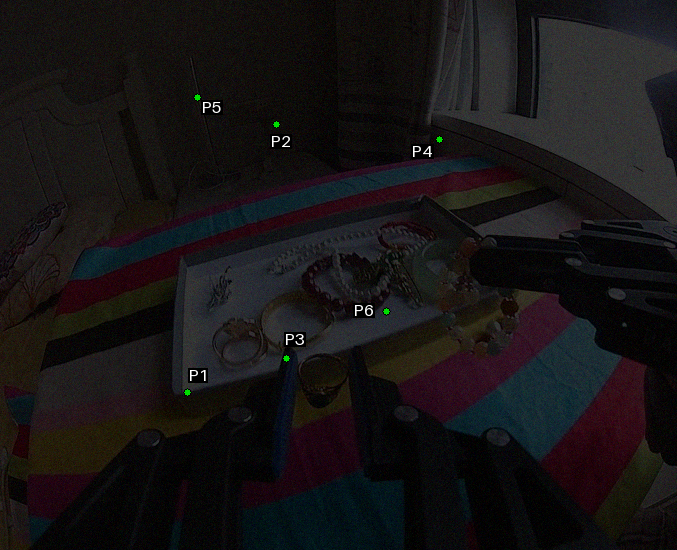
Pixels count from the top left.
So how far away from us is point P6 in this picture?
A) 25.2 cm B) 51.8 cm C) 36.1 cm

A

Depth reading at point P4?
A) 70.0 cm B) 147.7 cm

A

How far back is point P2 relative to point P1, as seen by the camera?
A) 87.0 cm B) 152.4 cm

A

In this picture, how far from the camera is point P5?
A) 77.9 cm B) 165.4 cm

A

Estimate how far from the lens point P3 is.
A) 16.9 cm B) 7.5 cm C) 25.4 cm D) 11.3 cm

D

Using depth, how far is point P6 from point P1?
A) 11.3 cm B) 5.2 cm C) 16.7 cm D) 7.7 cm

C

